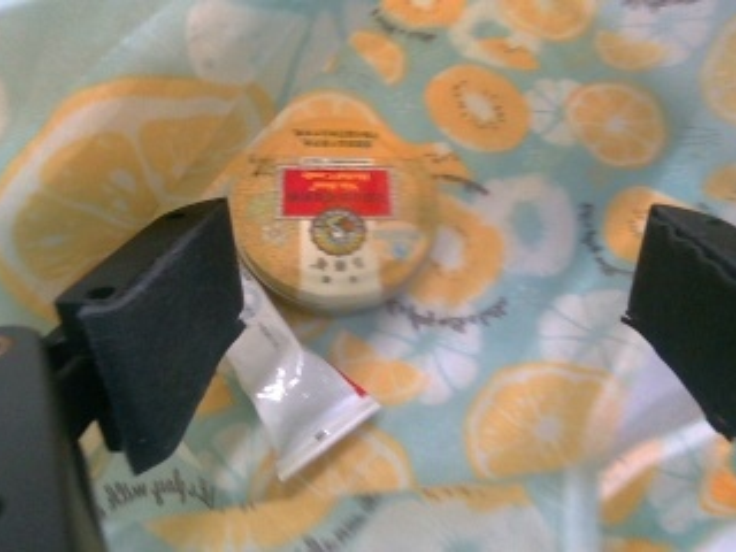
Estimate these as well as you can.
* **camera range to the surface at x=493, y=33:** 0.239 meters
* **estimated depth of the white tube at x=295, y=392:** 0.152 meters
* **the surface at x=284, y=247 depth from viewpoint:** 0.164 meters
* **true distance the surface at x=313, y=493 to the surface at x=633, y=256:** 0.152 meters
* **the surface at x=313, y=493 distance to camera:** 0.154 meters
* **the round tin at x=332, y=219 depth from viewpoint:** 0.169 meters
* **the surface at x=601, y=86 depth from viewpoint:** 0.231 meters
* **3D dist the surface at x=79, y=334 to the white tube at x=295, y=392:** 0.088 meters
